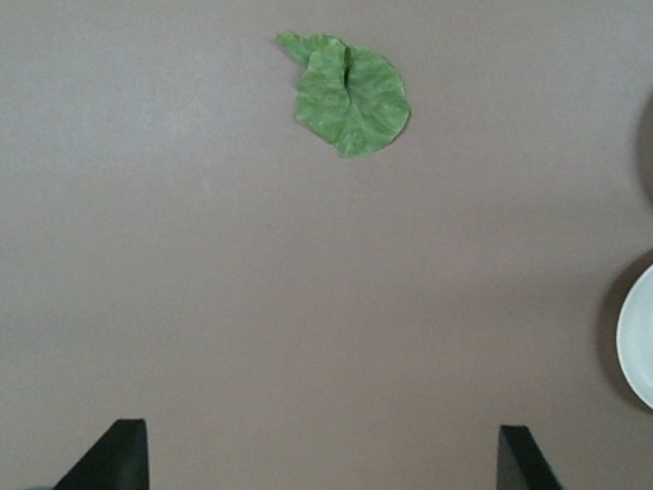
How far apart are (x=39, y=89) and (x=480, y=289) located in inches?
19.61

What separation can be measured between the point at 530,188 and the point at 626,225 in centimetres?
10.7

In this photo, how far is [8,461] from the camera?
69.1 cm

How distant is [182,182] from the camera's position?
24.53 inches

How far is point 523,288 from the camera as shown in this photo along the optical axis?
0.61 m

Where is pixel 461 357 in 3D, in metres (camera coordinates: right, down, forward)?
(0.145, 0.120, 0.632)

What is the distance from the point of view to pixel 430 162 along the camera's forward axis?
60.0cm

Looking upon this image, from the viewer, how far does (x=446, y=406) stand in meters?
0.64

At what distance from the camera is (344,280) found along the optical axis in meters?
0.63

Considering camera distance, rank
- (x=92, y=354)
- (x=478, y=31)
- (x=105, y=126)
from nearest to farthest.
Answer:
(x=478, y=31)
(x=105, y=126)
(x=92, y=354)

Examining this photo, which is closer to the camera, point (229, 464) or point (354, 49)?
point (354, 49)

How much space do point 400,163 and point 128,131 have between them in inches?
11.03

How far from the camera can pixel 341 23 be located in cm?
58.4

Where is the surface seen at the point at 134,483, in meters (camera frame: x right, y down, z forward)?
(-0.047, 0.058, 0.150)

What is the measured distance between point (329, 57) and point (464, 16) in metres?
0.14

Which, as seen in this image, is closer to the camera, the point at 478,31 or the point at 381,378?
the point at 478,31

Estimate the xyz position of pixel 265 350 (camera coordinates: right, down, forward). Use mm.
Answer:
(-65, 113, 648)

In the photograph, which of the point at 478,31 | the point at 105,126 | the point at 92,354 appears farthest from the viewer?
the point at 92,354

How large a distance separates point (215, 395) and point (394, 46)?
0.41m

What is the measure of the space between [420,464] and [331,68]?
0.43 metres

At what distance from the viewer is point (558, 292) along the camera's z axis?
2.010 ft

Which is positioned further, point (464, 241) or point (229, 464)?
point (229, 464)

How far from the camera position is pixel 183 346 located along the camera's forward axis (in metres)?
0.65
